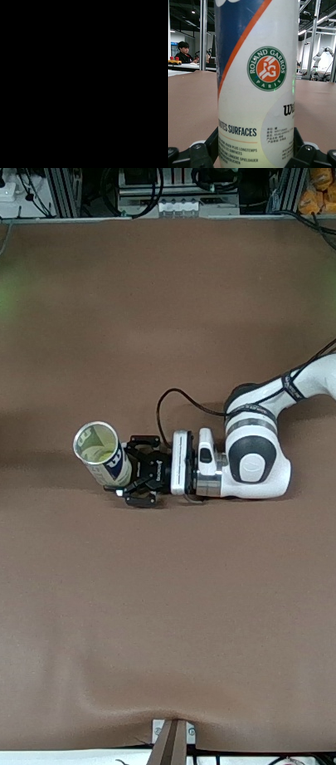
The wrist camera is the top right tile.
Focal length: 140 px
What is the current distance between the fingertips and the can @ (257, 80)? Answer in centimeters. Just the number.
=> 9.5
